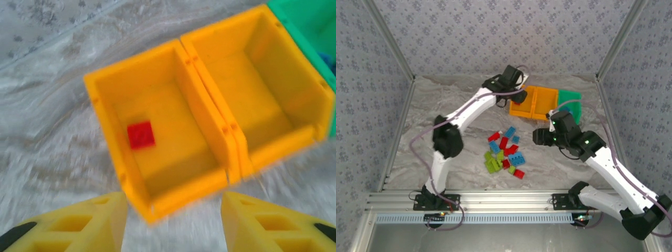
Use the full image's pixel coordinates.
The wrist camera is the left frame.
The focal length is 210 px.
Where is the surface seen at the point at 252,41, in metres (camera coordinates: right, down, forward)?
(0.117, -0.121, 0.292)

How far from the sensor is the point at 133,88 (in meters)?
0.280

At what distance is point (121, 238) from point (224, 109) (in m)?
0.164

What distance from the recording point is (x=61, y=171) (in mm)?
280

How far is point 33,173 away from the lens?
0.279 m

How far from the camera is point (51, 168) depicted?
11.07 inches

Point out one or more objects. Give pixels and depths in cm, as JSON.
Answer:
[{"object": "green bin", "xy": [310, 31], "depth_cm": 32.7}]

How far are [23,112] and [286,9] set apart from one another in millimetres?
396

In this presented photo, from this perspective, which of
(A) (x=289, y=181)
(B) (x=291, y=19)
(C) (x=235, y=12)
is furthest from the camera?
(C) (x=235, y=12)

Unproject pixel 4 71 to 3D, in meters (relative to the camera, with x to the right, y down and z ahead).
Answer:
(-0.265, -0.087, 0.324)

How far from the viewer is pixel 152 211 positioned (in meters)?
0.222

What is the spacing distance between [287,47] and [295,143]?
0.114 metres

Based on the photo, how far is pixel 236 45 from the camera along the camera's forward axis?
29.6 cm

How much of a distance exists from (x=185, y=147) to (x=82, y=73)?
19.7cm

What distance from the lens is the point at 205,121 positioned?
0.246m

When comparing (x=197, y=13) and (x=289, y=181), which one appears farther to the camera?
(x=197, y=13)

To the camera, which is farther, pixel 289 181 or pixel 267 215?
pixel 289 181

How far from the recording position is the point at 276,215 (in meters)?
0.069
